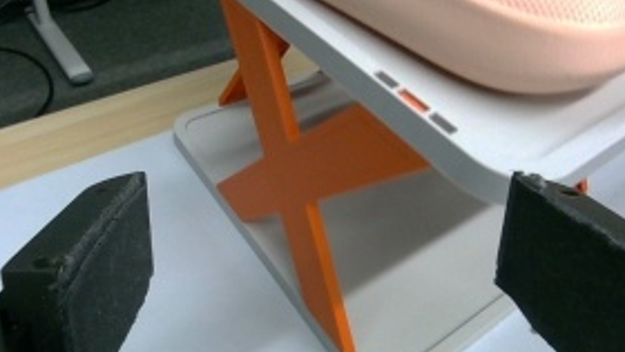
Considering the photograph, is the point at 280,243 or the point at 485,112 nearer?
the point at 485,112

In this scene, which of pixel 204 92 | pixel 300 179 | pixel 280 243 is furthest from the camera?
pixel 204 92

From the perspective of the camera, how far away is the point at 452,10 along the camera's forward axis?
0.543ft

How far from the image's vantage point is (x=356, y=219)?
0.337 metres

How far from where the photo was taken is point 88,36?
160.3 centimetres

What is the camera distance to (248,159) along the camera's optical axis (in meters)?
0.362

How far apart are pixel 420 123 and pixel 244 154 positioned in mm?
223

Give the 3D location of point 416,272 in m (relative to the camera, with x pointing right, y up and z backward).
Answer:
(0.065, -0.062, -0.314)

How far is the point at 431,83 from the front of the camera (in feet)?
0.575

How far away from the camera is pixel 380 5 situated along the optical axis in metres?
0.181

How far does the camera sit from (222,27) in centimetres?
176.4

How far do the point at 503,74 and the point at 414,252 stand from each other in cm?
18.1

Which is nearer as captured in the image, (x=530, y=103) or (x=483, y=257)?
(x=530, y=103)

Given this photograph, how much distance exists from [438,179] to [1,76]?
1.497 m

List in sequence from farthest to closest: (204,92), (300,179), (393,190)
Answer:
(204,92) → (393,190) → (300,179)

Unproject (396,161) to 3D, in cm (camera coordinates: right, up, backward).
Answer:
(3.0, 0.5, -17.7)

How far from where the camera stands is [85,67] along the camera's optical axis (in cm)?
143.5

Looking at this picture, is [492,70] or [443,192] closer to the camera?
[492,70]

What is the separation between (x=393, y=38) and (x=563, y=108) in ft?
0.212

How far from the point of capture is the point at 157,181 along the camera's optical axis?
1.138ft

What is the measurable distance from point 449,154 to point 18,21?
1891mm

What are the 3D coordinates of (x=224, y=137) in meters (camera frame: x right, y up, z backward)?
(-0.069, 0.031, -0.375)

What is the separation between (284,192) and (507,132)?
4.78 inches
